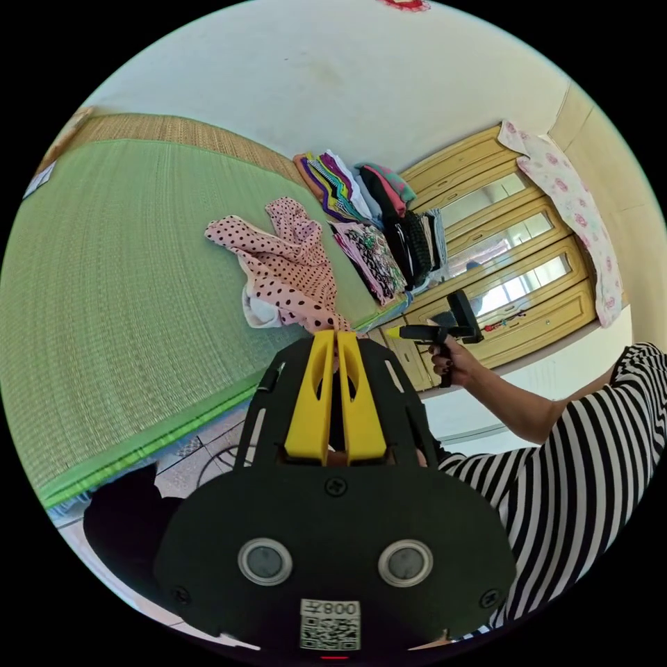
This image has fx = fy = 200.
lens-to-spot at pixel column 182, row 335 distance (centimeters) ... 28.1
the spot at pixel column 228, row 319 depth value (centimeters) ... 36.0
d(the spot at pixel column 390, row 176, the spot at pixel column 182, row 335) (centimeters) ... 161.5
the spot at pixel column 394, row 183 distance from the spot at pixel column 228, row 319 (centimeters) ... 151.1
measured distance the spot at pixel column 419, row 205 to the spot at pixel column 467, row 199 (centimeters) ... 45.5
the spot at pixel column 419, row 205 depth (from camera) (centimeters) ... 143.1
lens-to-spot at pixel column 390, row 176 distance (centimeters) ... 111.7
